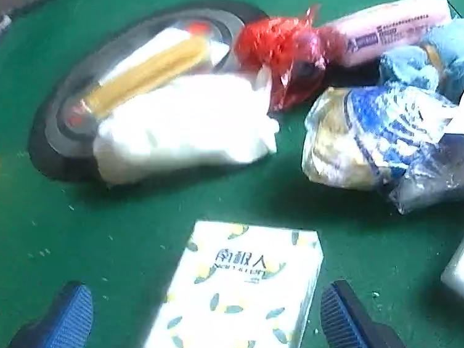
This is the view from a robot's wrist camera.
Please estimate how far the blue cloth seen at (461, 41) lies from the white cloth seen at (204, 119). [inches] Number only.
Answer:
5.6
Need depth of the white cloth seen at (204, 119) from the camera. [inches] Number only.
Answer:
7.3
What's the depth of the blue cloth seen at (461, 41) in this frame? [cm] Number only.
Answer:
14.9
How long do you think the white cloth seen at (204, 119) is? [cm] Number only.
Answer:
9.0
